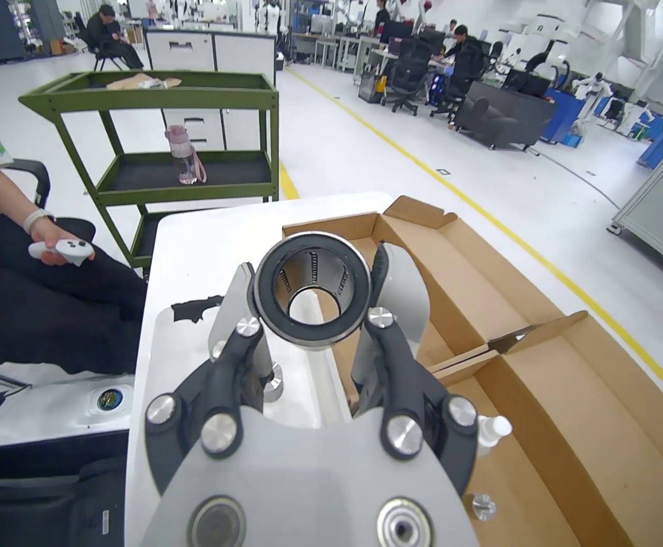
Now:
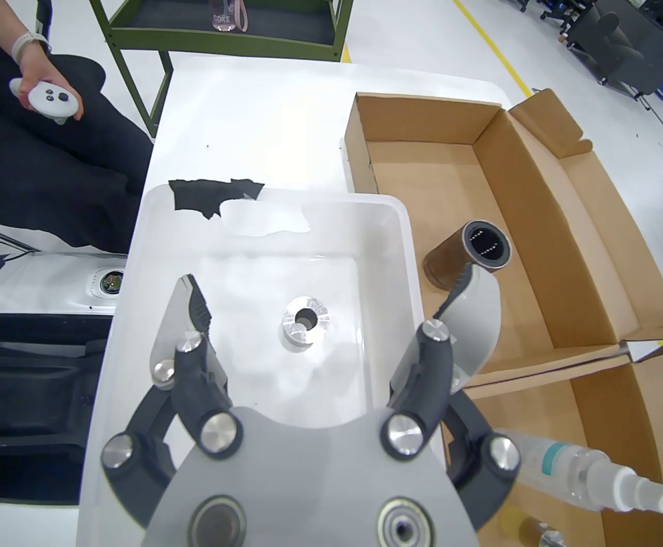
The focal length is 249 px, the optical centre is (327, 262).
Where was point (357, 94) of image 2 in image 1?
[283, 227]
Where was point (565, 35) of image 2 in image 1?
[452, 123]
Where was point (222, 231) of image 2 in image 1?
[205, 330]
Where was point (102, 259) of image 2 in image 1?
[96, 381]
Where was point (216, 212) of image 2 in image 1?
[200, 318]
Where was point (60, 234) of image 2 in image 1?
[63, 364]
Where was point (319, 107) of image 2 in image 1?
[263, 234]
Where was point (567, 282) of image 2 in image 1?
[444, 311]
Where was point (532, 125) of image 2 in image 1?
[403, 216]
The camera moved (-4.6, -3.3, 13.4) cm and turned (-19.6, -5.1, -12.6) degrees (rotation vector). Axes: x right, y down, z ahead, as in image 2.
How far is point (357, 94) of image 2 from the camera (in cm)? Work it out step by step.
In image 1: (283, 227)
Lens distortion: small
Corrected for the turn = (283, 227) rotated by (19.6, 5.1, 12.6) degrees = (321, 126)
Parallax in x = 321 - 357 = -36 px
Pixels from centre = 321 - 327 = -6 px
Depth = (focal length * move right - pixels from centre * move ahead) / parallax = (249 * (-4.6) - (-6) * 13.4) / (-36) = (-1145.4 - (-80.4)) / (-36) = -1065 / (-36) = 29.6 cm
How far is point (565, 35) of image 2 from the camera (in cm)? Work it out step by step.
In image 1: (452, 123)
Lens distortion: too large to triangulate
Depth: about 229.9 cm
